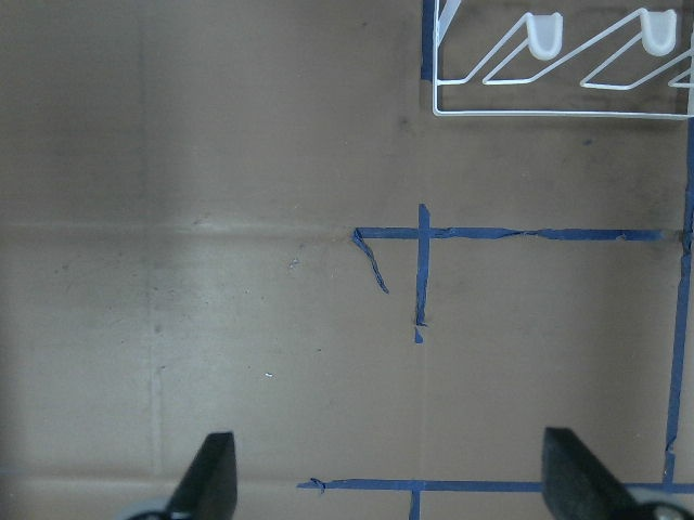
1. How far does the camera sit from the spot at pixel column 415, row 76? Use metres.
0.444 metres
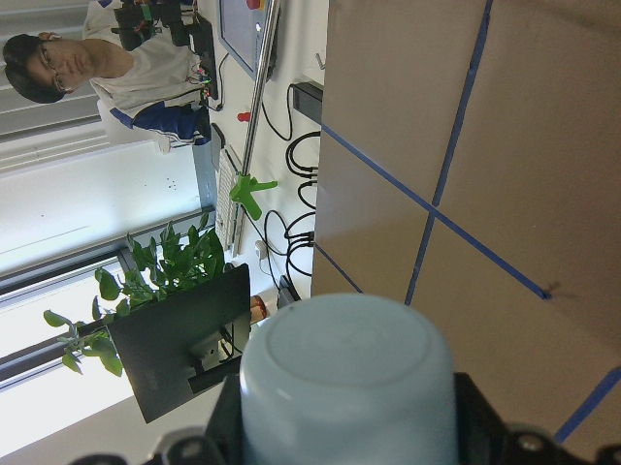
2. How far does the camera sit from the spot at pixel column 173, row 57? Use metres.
1.418 metres
